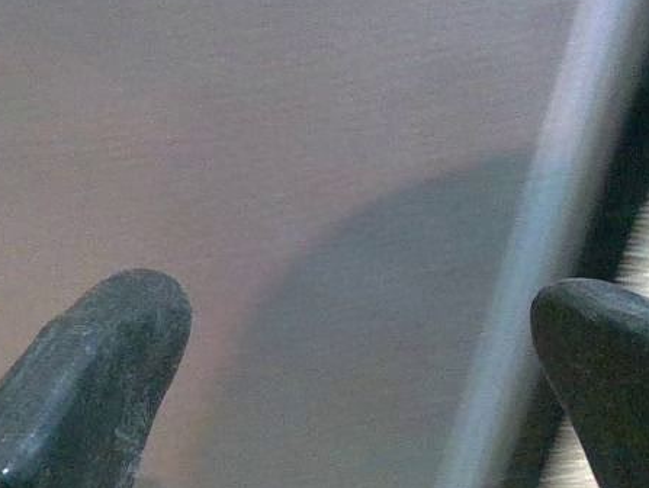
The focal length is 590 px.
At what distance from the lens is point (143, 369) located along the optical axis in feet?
0.26

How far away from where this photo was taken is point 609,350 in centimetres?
8.0

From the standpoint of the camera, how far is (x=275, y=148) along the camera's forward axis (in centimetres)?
16.3

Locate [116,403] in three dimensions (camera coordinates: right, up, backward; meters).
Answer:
(-0.025, -0.019, -0.071)

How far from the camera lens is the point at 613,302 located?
0.270 ft

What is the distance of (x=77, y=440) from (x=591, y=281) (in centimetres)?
7.4

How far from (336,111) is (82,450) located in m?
0.12

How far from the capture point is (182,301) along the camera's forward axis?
96 millimetres

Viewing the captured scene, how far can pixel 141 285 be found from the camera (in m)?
0.09

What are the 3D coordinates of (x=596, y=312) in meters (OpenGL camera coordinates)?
(0.037, -0.010, -0.083)

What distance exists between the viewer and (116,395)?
0.234 ft

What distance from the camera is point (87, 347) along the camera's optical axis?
2.70 inches

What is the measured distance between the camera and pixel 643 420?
0.07 meters

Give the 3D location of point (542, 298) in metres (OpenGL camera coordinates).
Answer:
(0.034, -0.009, -0.096)
